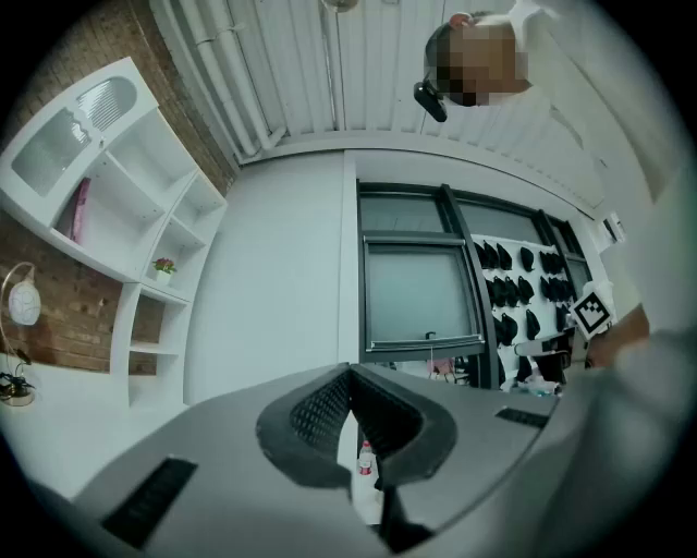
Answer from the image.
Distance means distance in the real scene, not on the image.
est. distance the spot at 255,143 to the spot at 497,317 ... 242.4 cm
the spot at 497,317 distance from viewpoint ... 100.1 cm
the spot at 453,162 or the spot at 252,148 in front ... the spot at 252,148
